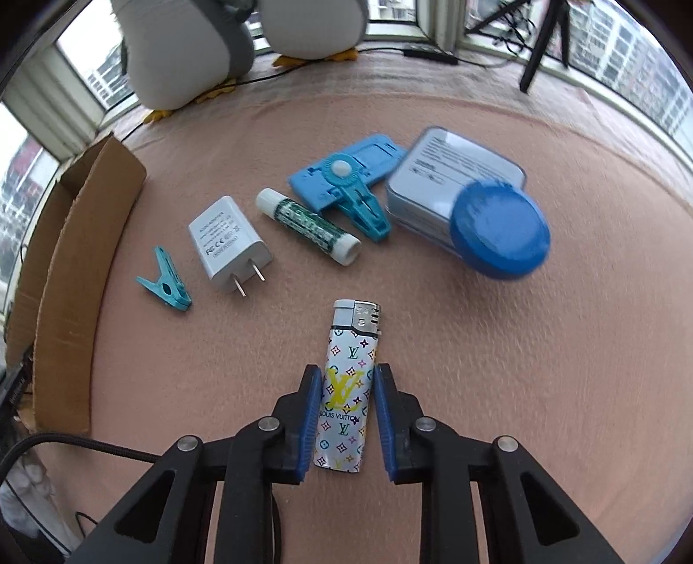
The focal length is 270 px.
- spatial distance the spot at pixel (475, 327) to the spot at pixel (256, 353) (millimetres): 115
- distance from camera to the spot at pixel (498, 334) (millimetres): 123
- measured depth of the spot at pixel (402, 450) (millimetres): 67
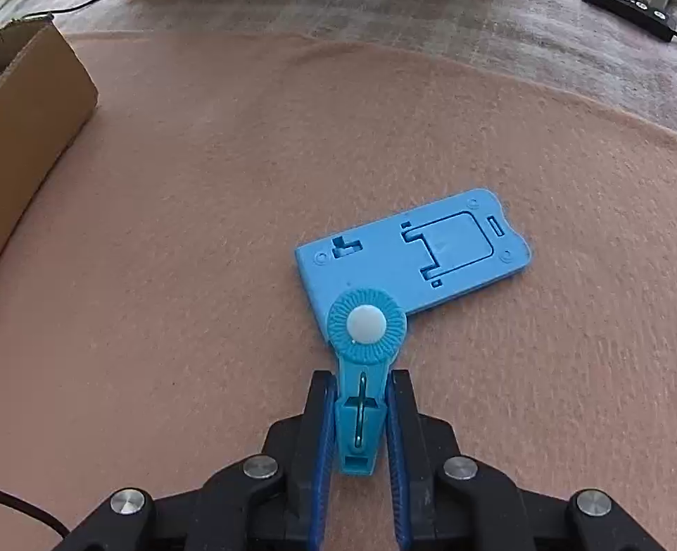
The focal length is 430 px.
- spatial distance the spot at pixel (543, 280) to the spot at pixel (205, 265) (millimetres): 127
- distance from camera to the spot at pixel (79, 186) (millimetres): 193
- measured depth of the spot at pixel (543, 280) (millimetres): 143
